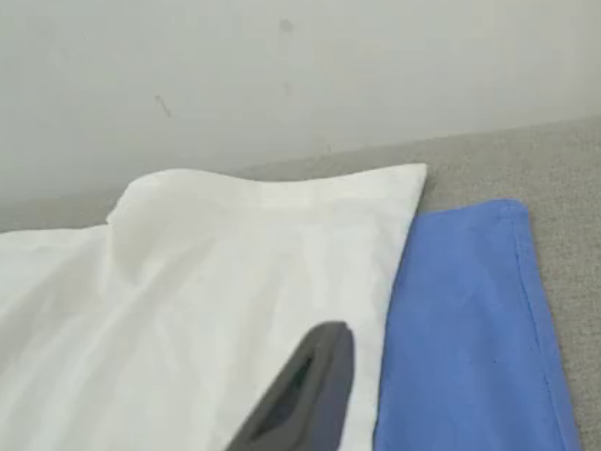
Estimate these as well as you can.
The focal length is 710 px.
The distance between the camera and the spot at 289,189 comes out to 42.6 centimetres.
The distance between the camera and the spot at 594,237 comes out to 31.5 centimetres.
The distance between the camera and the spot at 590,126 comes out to 41.3 centimetres.
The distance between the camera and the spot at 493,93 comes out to 55.1 centimetres.
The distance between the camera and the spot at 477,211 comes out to 35.1 centimetres.
